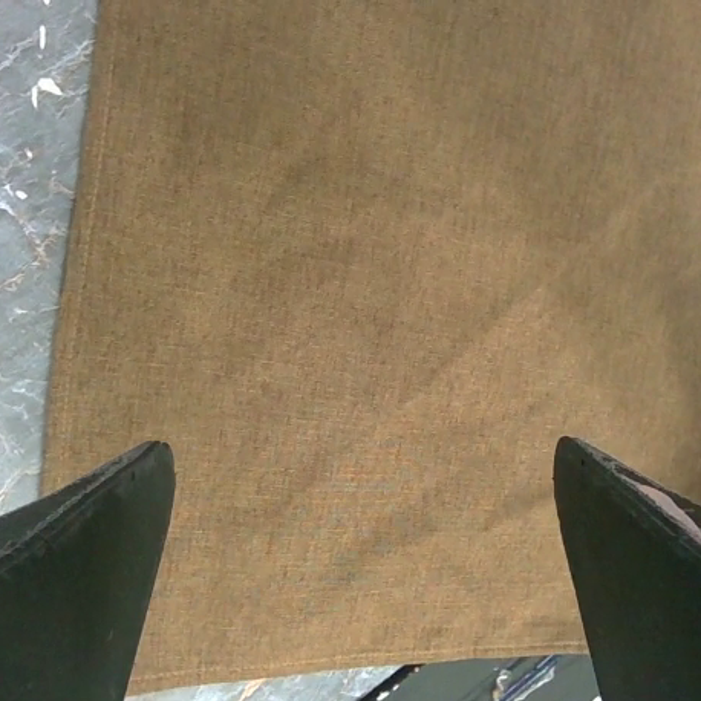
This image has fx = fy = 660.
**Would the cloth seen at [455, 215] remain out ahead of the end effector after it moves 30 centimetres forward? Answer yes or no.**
no

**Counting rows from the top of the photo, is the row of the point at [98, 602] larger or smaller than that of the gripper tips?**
larger

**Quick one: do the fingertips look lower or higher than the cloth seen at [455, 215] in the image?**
lower

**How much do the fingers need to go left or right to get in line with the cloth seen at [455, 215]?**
4.7 centimetres to the right

